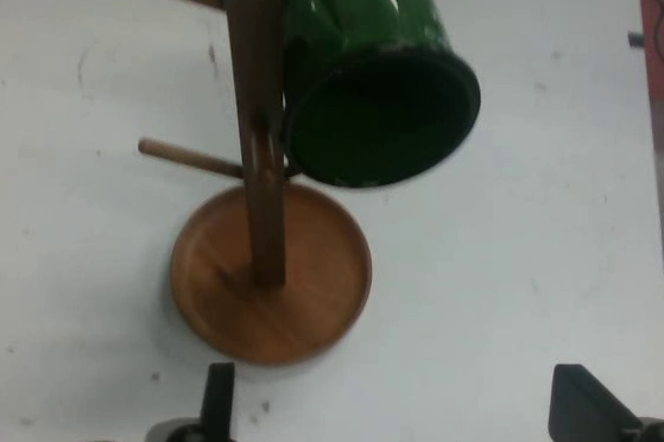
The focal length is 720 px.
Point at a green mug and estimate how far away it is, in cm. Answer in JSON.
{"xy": [379, 88], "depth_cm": 35.9}
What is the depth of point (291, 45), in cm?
31.6
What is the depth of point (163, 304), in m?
0.530
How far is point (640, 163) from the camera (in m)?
0.581
